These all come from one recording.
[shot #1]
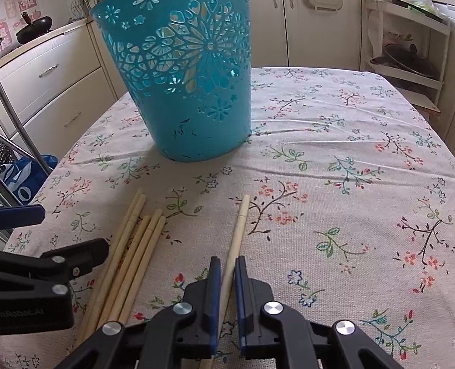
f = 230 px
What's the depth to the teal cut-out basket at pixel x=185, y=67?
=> Approx. 14.4 cm.
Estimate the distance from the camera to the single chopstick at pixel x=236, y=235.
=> Approx. 14.2 cm.
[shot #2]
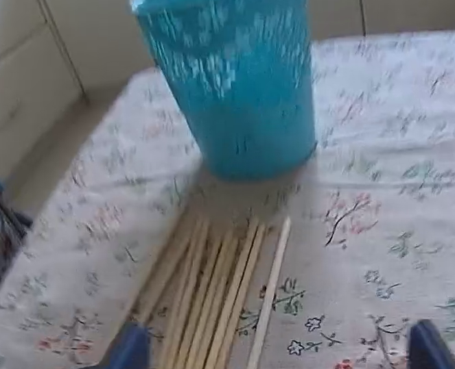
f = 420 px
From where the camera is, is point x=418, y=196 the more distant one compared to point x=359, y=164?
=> No.
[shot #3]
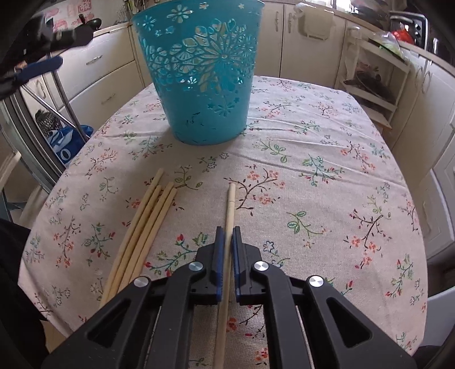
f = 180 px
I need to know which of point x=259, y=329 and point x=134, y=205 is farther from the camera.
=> Point x=134, y=205.
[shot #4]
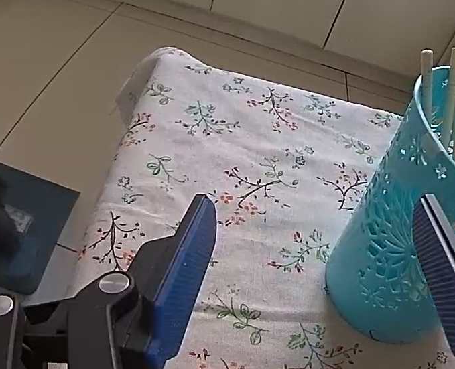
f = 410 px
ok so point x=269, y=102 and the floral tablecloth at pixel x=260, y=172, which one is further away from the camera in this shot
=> Point x=269, y=102.
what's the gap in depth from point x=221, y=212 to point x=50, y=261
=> Approx. 38.6 cm.
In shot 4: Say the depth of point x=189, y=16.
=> Approx. 123.3 cm.
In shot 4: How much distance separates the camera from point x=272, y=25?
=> Approx. 119.9 cm.
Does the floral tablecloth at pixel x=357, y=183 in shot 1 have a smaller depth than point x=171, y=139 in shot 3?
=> Yes.
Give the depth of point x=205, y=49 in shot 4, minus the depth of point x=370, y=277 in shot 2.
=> 95.8 cm.
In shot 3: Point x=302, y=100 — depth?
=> Approx. 26.2 cm.
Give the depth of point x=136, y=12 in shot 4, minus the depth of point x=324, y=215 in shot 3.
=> 110.5 cm.
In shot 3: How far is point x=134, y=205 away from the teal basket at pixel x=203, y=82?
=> Approx. 13.0 cm.
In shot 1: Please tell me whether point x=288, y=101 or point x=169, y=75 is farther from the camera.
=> Point x=288, y=101.
